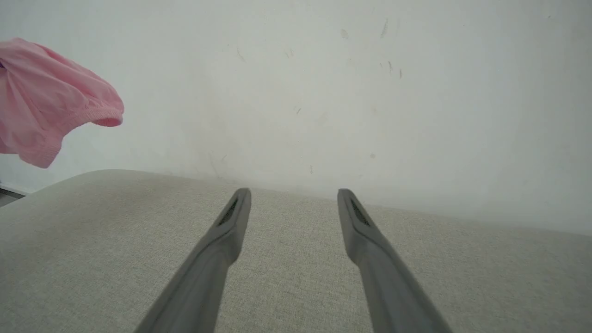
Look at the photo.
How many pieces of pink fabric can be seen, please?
There is one piece of pink fabric in view.
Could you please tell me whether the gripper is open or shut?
The gripper is open, with a clear gap between its two fingers.
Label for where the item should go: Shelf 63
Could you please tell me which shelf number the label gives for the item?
The label says the item should go on shelf 63.
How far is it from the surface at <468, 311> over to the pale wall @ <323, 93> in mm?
367 mm.
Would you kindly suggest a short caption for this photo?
Gripper above a plain surface, pink cloth at left
